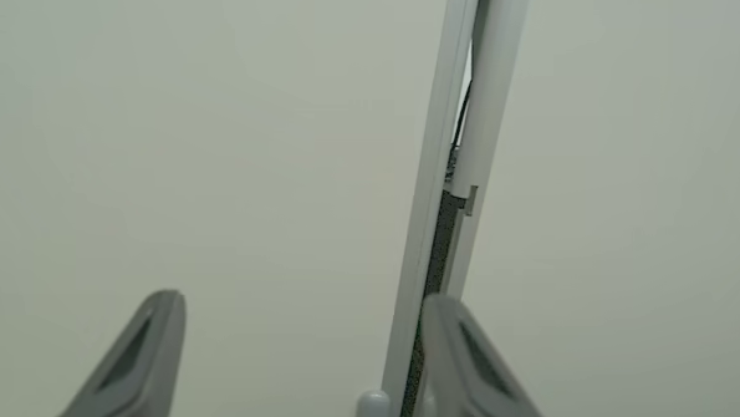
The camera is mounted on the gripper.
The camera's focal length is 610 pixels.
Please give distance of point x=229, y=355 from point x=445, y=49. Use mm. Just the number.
409
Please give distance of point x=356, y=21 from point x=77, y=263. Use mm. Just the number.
385
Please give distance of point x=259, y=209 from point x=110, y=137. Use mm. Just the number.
168
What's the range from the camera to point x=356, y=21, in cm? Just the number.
62.0
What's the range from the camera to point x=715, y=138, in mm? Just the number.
707
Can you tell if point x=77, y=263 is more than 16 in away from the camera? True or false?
true
